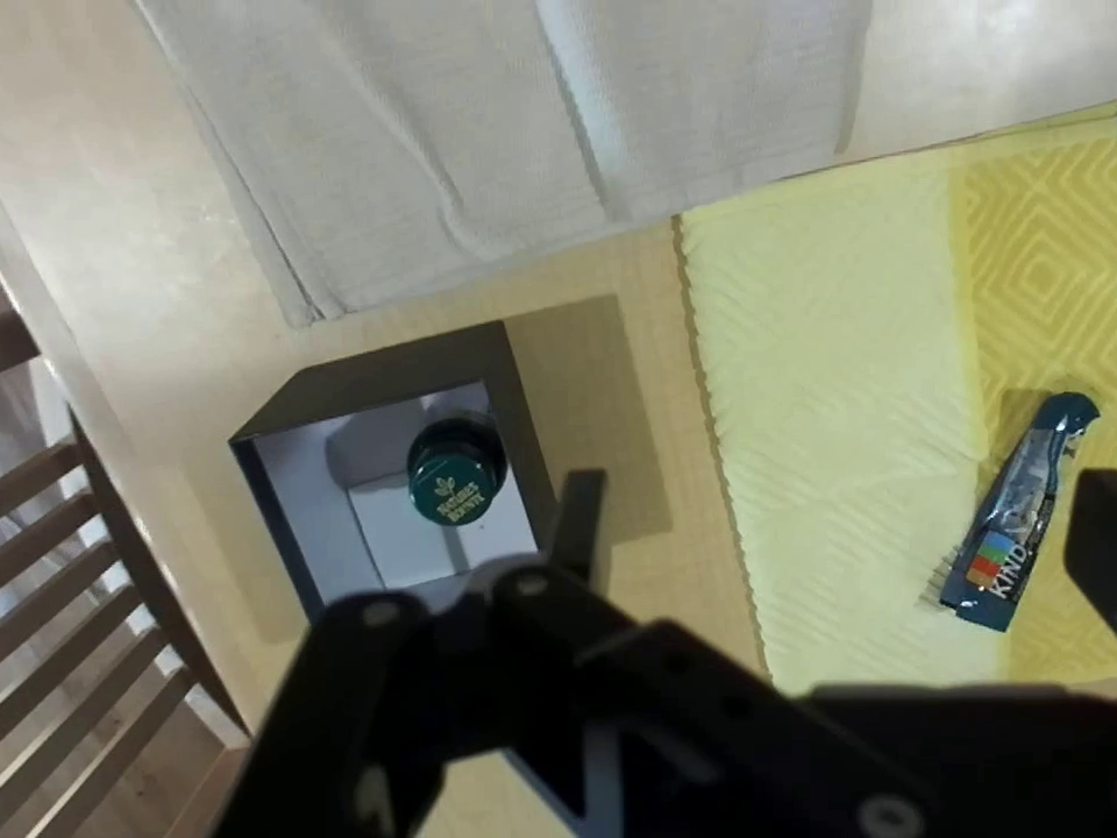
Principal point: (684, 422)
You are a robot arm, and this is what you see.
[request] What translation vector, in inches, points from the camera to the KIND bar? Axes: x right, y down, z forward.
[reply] (8.3, 2.6, 21.6)
